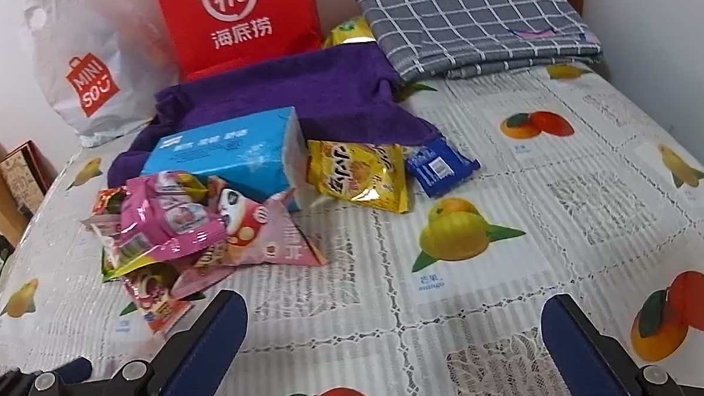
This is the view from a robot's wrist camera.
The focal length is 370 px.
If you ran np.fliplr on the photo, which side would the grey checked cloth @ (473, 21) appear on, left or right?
Left.

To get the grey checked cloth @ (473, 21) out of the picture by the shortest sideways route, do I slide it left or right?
Right.

